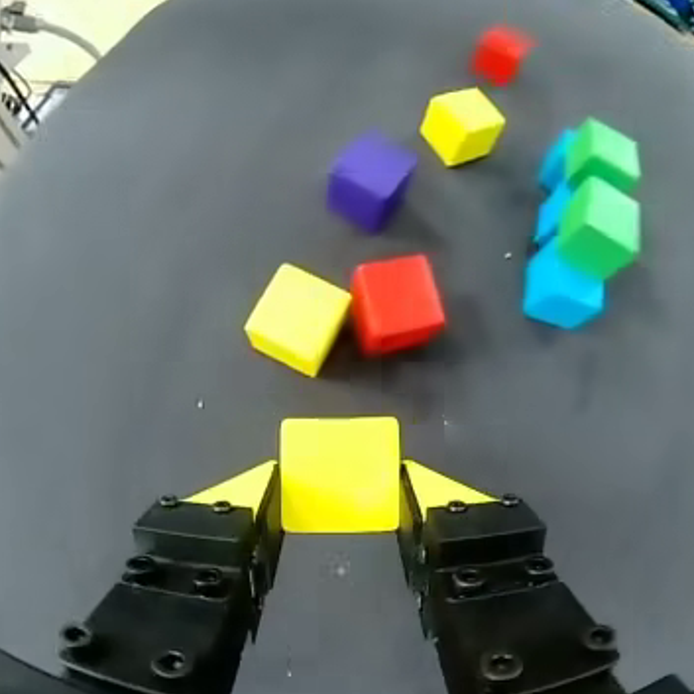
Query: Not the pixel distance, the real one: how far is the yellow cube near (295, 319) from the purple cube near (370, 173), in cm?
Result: 7.4 centimetres
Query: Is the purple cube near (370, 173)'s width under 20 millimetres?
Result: Nope
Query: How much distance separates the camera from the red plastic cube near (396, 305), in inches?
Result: I'd estimate 6.2 inches.
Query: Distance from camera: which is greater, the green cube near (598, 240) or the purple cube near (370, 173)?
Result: Looks like the purple cube.
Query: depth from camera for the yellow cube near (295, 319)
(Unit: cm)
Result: It's roughly 15.1 centimetres from the lens.
